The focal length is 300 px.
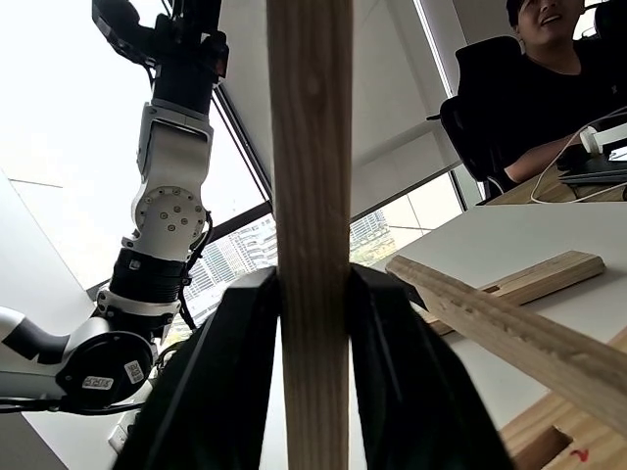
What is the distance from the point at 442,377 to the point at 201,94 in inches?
11.75

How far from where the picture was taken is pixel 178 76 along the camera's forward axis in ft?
0.855

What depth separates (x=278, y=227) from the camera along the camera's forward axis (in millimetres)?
89

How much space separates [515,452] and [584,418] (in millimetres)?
46

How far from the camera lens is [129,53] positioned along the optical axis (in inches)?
9.70

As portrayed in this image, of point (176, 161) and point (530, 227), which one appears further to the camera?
point (530, 227)

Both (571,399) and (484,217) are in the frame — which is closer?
(571,399)

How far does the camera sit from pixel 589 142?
1.945 feet

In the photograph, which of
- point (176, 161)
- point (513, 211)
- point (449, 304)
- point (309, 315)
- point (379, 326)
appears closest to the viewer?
point (379, 326)

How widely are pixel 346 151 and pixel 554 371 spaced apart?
0.085m

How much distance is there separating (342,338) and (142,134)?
26.5 centimetres

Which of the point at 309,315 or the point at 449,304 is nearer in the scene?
the point at 309,315

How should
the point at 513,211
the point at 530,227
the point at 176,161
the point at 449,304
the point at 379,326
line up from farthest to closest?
the point at 513,211, the point at 530,227, the point at 176,161, the point at 449,304, the point at 379,326

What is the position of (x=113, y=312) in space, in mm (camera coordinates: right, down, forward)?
(-197, 59, 294)

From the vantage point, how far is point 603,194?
0.460 metres

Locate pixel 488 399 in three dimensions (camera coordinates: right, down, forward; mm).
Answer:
(142, 119, 242)

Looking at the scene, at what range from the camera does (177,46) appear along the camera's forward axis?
0.824ft

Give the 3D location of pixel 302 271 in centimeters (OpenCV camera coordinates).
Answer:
(-0.3, 0.6, 9.0)

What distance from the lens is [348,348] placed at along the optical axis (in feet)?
0.319

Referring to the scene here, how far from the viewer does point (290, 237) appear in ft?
0.289

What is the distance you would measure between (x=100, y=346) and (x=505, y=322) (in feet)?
1.026

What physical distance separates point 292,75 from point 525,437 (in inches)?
8.88

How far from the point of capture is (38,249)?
1.257 metres
